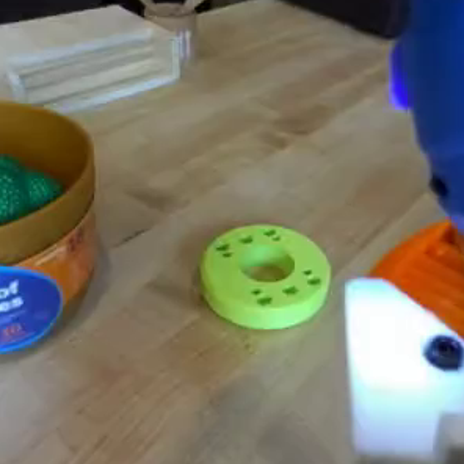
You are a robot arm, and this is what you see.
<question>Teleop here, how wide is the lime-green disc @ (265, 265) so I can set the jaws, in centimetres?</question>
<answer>9 centimetres</answer>
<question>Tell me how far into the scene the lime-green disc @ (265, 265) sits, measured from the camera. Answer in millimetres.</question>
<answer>408 millimetres</answer>
